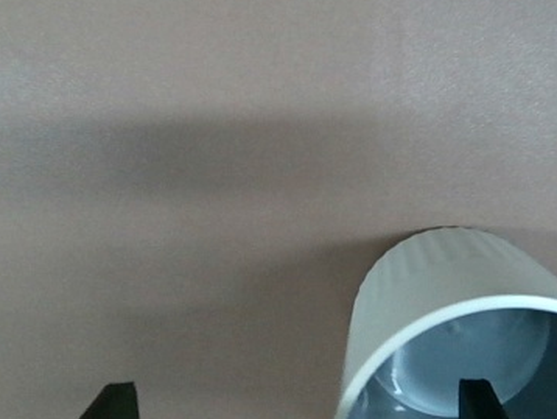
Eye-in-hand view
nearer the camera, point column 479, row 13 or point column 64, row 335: Point column 479, row 13.
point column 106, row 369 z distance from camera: 9.8 in.
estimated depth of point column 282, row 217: 8.9 in.
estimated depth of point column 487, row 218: 8.4 in.
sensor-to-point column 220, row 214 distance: 9.1 in.
